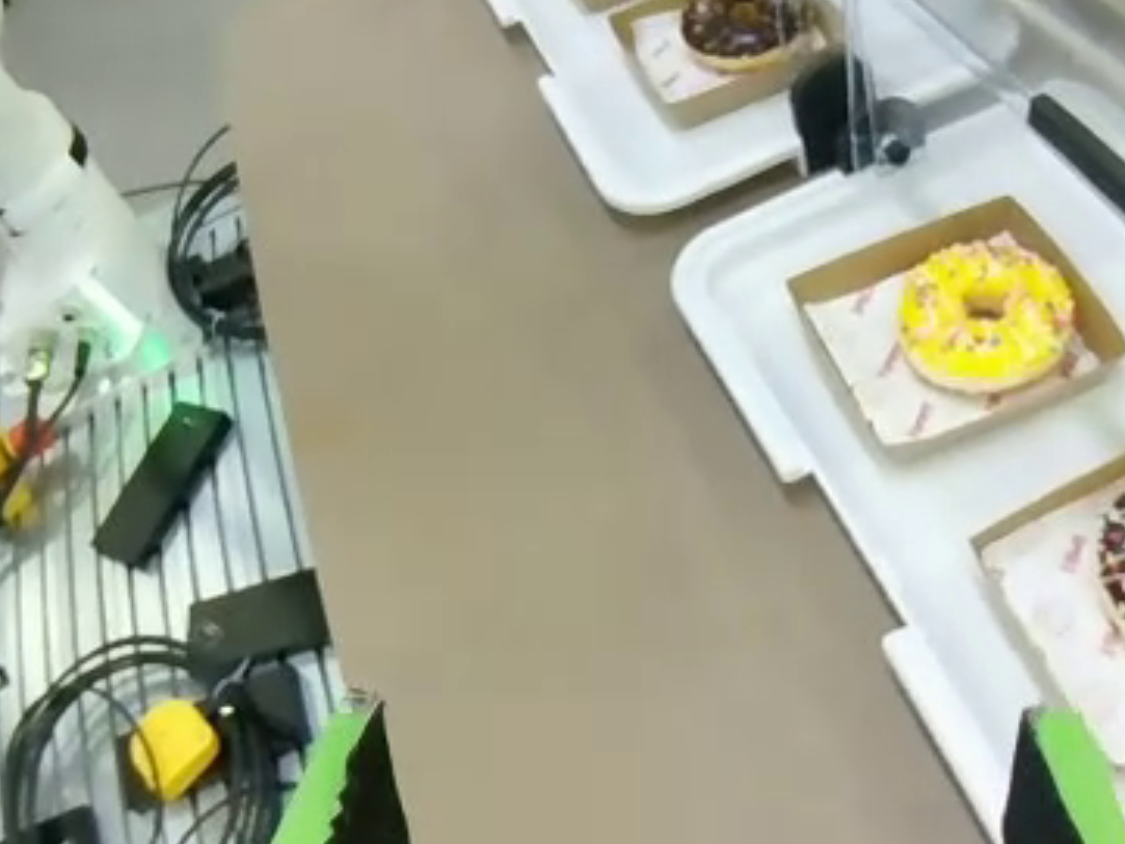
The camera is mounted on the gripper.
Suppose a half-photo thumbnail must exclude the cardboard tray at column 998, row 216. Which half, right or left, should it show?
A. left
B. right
A
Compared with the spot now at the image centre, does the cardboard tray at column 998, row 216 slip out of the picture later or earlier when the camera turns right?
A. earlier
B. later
B
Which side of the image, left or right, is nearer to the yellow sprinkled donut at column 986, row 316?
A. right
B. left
A
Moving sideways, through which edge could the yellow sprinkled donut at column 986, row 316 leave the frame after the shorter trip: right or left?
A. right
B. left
A
